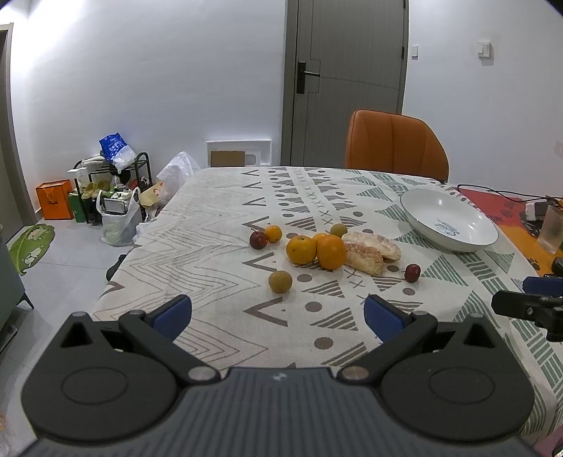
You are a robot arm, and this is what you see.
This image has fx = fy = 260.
Prompt: Which has the larger distance to the camera, the rack seen at (142, 159) or the orange chair seen at (395, 148)?
Response: the rack

Prompt: Determine the distance from the orange chair seen at (395, 148) to the small orange seen at (273, 233). I need it in centimetres. Roughly is fine.
Response: about 79 cm

Prompt: What distance separates the small red fruit seen at (411, 273) from the camera? I need it in centimetres. Roughly is fine.
Response: about 30 cm

Prompt: is the camera less than 20 cm away from the patterned tablecloth seen at (210, 246)
Answer yes or no.
Response: no

Prompt: Could you check if the brown-green round fruit seen at (279, 281) is closer to the camera than 48 cm? Answer yes or no.
Response: yes

